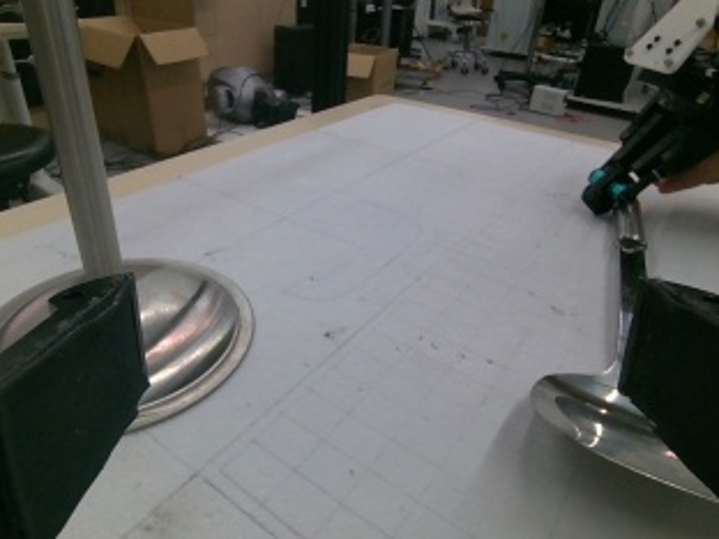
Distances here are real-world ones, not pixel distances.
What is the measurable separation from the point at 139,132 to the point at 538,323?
2.267m

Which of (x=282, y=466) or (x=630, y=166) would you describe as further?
(x=630, y=166)

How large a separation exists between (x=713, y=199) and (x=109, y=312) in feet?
1.894

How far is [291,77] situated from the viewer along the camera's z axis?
317.2cm

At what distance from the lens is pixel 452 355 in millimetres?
275

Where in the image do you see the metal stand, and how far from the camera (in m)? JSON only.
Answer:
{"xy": [171, 325], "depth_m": 0.264}

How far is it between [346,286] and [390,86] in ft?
9.437

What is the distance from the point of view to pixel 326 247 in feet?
1.199

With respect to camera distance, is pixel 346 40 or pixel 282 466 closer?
pixel 282 466

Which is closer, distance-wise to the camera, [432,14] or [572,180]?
[572,180]

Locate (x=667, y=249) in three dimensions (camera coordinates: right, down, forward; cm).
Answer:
(24.1, -1.6, 40.4)

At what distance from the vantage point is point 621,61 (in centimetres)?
332.5

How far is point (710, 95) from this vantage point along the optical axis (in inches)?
15.18

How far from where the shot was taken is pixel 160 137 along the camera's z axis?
2.150 metres

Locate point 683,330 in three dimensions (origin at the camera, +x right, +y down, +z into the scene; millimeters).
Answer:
(50, 9, 79)

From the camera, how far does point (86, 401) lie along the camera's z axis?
0.068 metres

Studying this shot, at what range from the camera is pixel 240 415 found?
226 mm

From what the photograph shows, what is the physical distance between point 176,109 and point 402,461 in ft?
7.420
